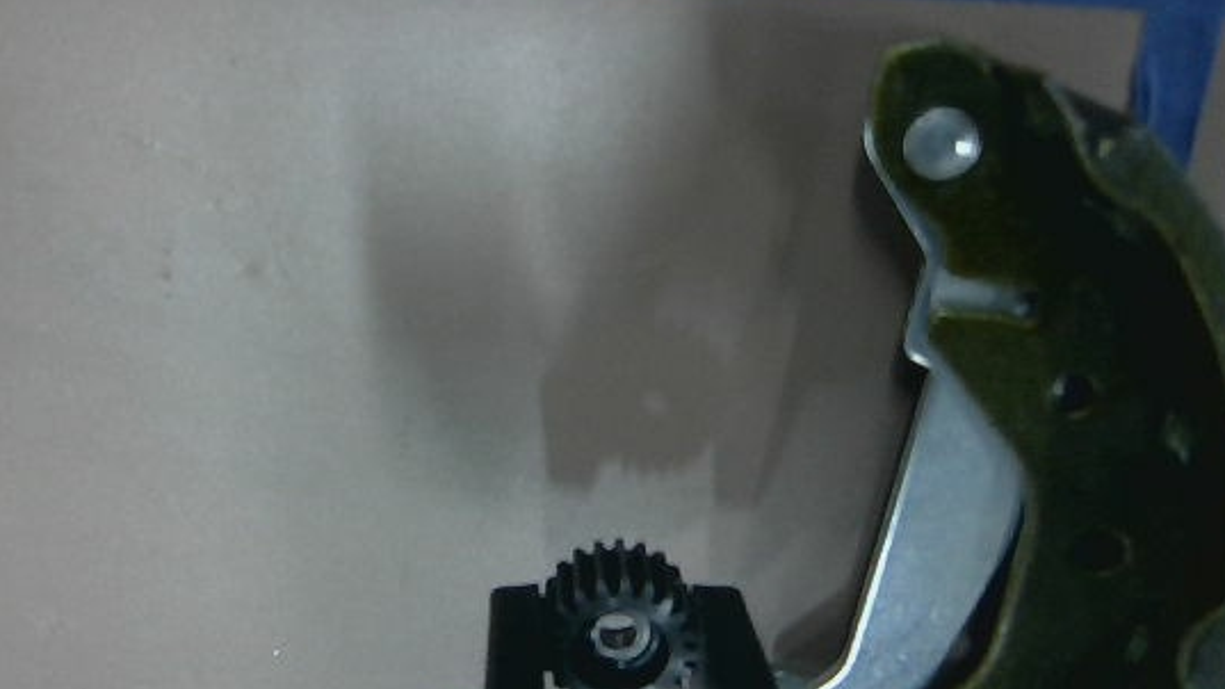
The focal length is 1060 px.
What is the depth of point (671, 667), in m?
0.134
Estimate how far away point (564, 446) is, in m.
0.176
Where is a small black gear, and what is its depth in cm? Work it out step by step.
Location: (621, 621)
Edge pixels: (553, 632), (689, 618)
Size in pixels = √((689 - 553)² + (632 - 618)²) = 137 px
Real size ≈ 1.9 cm
Depth = focal length · real size / size in pixels = 1060 · 1.9 / 137 = 14.7 cm
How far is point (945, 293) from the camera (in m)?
0.145
